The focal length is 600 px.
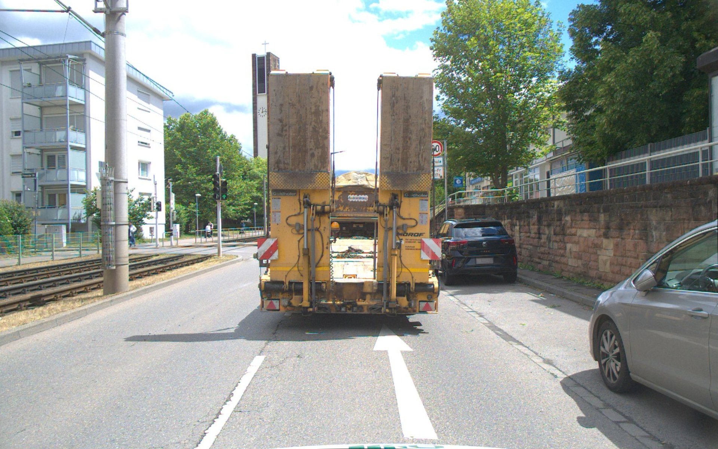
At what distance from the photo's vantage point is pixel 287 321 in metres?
9.29

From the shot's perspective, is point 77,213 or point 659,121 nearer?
point 659,121

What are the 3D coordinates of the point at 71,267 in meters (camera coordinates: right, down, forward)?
(-11.39, 1.71, 23.43)

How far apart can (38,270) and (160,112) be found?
115ft

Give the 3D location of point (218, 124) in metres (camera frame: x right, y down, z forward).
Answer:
(-15.77, -9.95, 65.25)

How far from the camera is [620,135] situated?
655 inches

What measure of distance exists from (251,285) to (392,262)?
23.3 ft

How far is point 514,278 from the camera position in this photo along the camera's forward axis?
14.7 metres

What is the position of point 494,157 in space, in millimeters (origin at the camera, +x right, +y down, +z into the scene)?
(5649, -2621, 26253)

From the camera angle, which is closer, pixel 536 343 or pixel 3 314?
pixel 536 343

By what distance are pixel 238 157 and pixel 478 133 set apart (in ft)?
145

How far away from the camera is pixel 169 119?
6618cm

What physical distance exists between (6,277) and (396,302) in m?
16.2

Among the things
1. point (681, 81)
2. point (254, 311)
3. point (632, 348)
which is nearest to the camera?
point (632, 348)

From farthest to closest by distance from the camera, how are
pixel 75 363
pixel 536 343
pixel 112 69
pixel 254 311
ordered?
pixel 112 69
pixel 254 311
pixel 536 343
pixel 75 363

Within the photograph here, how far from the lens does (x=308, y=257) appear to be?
8266 millimetres

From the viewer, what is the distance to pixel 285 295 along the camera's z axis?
8.60 metres

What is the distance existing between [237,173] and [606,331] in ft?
208

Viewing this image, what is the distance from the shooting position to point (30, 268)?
2238 centimetres

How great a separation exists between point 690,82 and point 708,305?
47.7 ft

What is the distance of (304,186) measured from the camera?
325 inches

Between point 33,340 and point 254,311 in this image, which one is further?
point 254,311

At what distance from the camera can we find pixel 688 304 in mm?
4329
